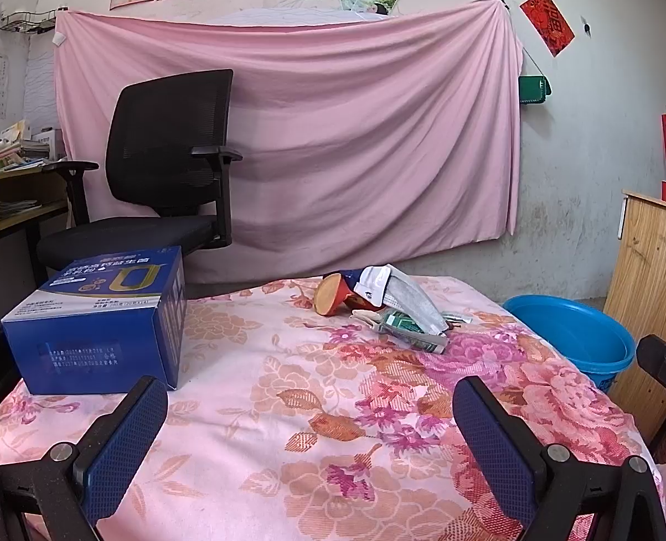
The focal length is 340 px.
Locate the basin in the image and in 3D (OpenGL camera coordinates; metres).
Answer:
(573, 333), at (0.498, -0.122, -0.562)

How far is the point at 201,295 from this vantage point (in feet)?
4.309

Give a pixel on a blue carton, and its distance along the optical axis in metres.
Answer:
[100,324], 0.202 metres

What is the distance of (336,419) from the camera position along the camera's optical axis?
220mm

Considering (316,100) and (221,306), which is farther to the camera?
(316,100)

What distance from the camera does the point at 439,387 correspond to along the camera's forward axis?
0.252 meters

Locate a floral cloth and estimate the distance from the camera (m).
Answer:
(305, 435), 0.199 m

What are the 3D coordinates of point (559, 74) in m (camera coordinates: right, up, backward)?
(1.238, 1.053, -1.293)

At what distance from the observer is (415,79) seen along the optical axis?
3.790ft

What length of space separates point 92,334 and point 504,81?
1631mm

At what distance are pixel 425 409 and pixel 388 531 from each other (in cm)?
10.8

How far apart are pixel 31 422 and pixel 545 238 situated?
1.991 meters

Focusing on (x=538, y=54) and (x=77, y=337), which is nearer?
(x=77, y=337)

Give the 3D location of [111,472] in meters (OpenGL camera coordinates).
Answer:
(-0.053, -0.050, -0.059)

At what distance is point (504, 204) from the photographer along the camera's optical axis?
1360mm

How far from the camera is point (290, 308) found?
1.356ft

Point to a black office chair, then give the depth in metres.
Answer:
(166,170), 0.970 metres

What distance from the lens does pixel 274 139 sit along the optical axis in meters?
1.126

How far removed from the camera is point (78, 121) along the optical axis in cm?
87.4

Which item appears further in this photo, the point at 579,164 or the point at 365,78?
the point at 579,164

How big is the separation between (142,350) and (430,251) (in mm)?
1296
